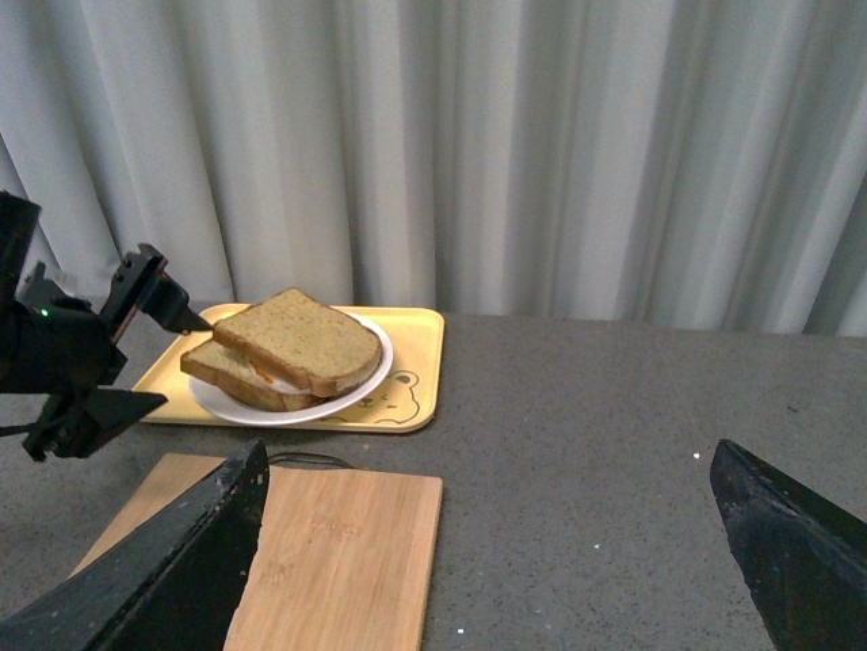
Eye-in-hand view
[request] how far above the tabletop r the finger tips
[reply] 26.9 cm
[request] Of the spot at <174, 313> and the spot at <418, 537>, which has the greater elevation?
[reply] the spot at <174, 313>
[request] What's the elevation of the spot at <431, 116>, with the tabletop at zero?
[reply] 24.1 cm
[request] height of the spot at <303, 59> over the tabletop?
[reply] 30.3 cm
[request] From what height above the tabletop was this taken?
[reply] 33.8 cm
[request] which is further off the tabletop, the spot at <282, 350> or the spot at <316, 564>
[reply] the spot at <282, 350>
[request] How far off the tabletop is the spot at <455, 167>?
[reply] 18.0 cm
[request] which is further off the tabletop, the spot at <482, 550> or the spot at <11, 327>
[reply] the spot at <11, 327>
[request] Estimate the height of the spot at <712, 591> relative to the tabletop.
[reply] 0.0 cm
